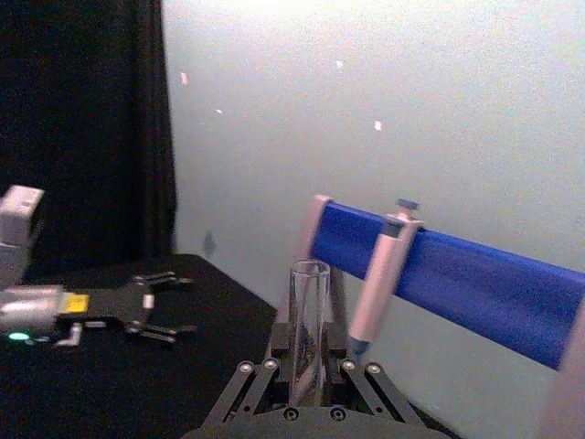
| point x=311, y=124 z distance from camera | 584 mm |
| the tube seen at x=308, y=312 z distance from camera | 142 mm |
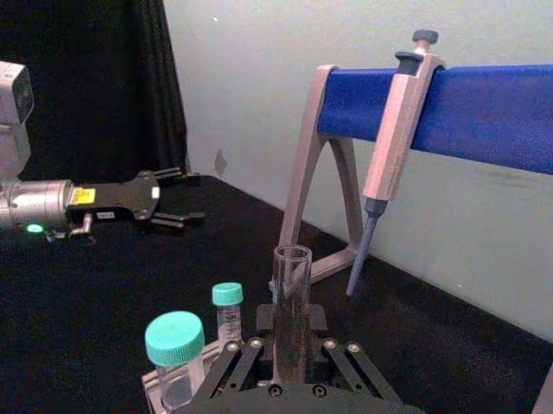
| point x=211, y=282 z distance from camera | 464 mm |
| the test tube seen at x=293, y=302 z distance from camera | 142 mm |
